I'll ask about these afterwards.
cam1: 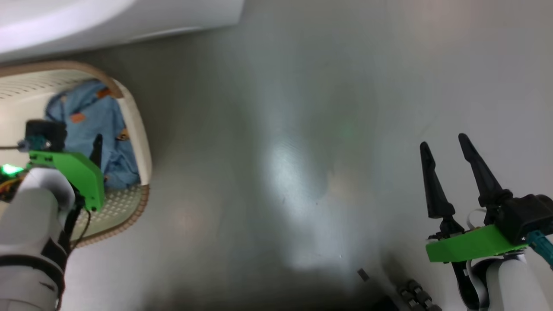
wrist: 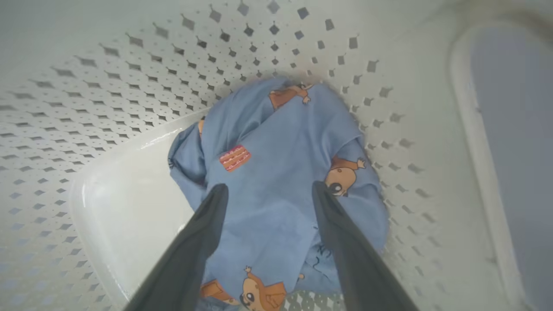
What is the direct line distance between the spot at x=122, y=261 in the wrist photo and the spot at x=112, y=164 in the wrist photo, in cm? 9.2
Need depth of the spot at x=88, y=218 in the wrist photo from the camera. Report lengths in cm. 18.7
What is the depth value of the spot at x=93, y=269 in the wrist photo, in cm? 19.0
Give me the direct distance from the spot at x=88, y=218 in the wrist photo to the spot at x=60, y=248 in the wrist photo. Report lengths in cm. 3.0
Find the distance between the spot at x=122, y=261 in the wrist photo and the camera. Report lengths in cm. 19.0
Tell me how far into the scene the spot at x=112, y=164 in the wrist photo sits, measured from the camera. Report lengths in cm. 17.4
